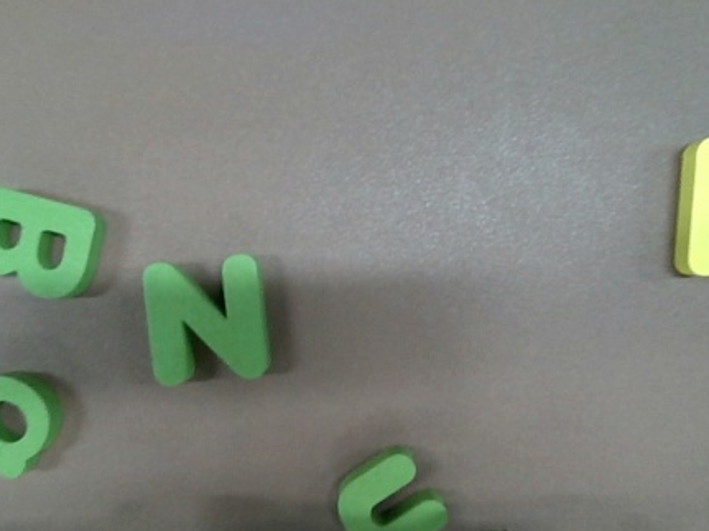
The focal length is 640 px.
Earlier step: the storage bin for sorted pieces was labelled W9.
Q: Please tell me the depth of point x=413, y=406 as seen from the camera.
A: 16.5cm.
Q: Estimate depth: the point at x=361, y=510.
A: 15.9cm.
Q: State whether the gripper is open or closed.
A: Can't tell; no gripper is visible
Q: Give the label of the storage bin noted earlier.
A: The storage bin was labelled W9.
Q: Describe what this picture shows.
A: Several green foam-like letters and part of a yellow piece lie spread out on a plain grey surface.
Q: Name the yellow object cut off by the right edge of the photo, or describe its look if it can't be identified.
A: A yellow piece with rounded corners
